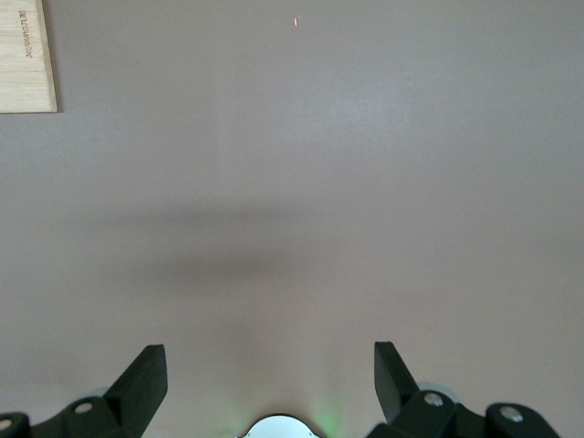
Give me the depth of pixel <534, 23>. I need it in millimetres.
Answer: 572 mm
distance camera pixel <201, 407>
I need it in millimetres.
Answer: 728 mm
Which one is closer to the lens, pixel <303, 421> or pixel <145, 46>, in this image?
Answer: pixel <145, 46>
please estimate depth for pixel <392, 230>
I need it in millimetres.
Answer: 646 mm
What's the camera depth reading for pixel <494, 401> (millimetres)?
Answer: 712 mm
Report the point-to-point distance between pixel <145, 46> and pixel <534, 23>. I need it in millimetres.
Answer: 644 mm
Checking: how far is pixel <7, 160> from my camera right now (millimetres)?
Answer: 632 mm
